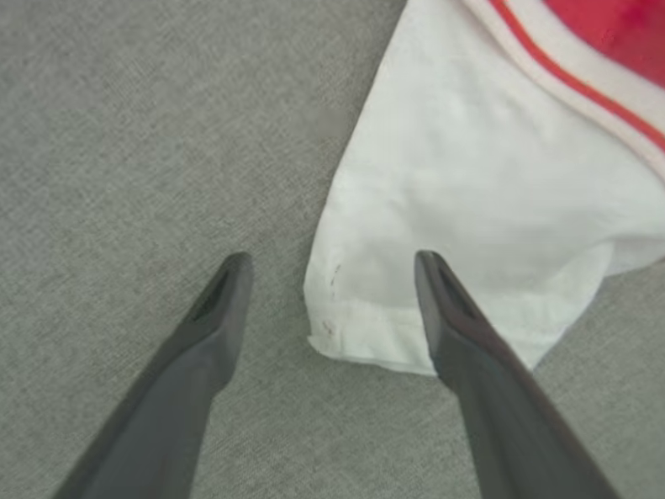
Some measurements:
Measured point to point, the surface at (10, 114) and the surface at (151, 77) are 2 in apart.
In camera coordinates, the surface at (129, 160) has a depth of 5 in.
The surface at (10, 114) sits 5 in from the camera.
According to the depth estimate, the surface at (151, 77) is 5 in from the camera.
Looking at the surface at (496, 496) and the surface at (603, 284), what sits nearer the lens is the surface at (496, 496).
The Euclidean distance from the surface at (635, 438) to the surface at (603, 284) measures 3 in.
